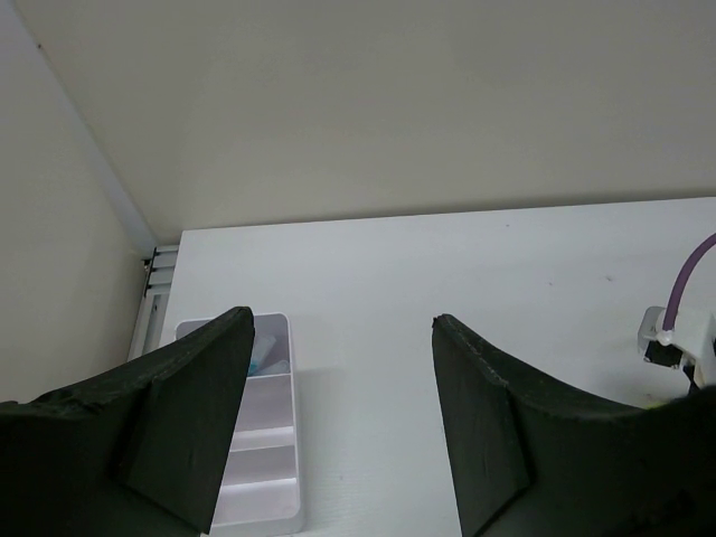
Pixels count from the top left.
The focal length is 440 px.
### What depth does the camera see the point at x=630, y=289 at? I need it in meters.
0.567

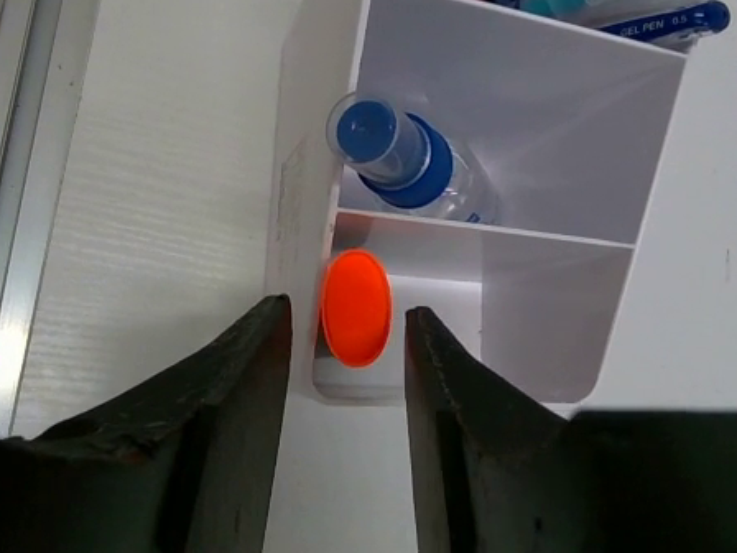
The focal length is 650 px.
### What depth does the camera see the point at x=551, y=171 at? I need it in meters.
0.232

